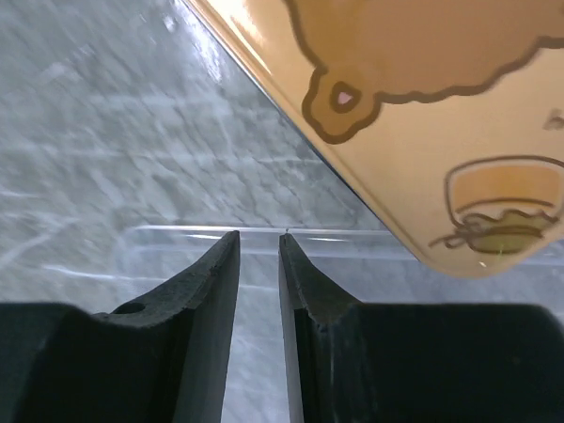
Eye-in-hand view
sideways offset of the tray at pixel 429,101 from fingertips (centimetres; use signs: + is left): -5
